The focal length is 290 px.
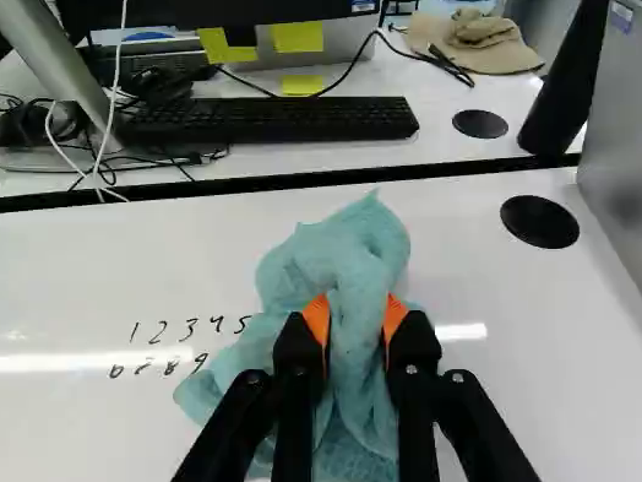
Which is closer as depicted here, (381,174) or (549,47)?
(381,174)

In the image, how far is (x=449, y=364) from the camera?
234 millimetres

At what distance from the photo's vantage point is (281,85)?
1.949ft

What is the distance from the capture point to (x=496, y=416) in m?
0.097

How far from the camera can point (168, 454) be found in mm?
216

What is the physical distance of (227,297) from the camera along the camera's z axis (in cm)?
30.0

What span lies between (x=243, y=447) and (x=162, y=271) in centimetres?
26.3

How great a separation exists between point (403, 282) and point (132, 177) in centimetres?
39.1

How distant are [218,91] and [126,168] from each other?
248mm

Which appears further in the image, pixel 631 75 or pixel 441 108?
pixel 441 108

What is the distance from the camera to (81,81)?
385 millimetres

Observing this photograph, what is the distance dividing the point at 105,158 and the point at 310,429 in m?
0.486

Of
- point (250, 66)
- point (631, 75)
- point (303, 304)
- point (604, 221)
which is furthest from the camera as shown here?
point (250, 66)

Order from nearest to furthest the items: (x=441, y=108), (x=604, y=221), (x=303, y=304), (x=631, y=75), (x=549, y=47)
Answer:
(x=303, y=304) → (x=631, y=75) → (x=604, y=221) → (x=441, y=108) → (x=549, y=47)

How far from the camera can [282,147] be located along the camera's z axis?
1.497ft

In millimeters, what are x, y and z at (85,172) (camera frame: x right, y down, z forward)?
(-317, -92, 431)

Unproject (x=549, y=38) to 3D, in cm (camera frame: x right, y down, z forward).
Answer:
(145.8, -129.6, 173.5)

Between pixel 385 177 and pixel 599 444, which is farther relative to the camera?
pixel 385 177

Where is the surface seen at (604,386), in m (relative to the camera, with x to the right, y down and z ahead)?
(0.231, 0.119, 0.205)

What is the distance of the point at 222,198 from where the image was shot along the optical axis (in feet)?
1.313

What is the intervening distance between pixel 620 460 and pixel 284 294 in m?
0.267

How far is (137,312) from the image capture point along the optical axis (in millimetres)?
298

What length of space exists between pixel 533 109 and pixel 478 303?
30.8cm
